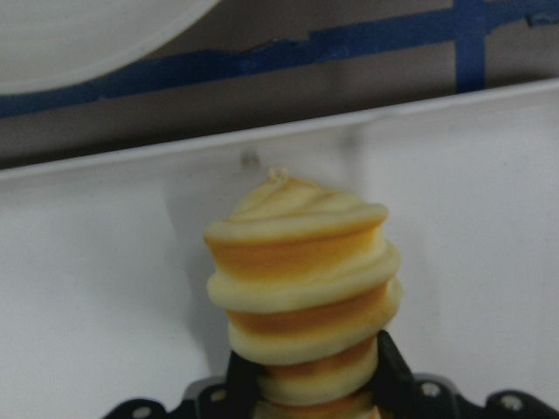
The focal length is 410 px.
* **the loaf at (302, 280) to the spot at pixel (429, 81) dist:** 0.080 m
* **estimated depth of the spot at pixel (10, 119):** 0.137 m
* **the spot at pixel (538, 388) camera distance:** 0.181 m
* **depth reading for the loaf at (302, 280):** 0.114 m
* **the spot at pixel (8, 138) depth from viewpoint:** 0.140 m
